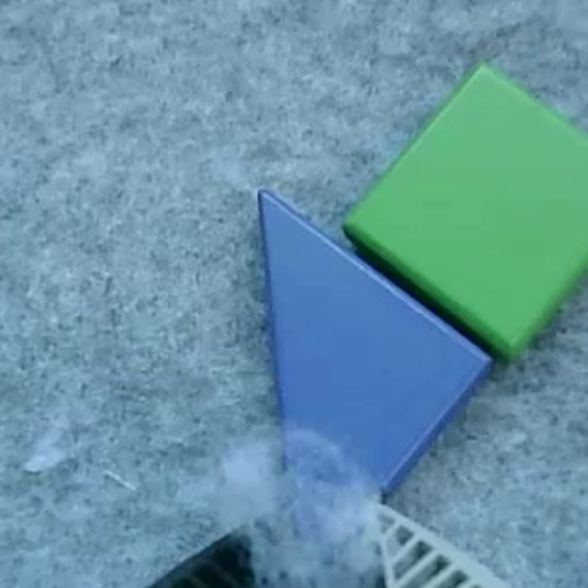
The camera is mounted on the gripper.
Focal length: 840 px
Question: Edge to edge, how wide is the green square?
Answer: 0.034m

Question: Along the viewing direction, how far away is the green square?
Answer: 0.129m

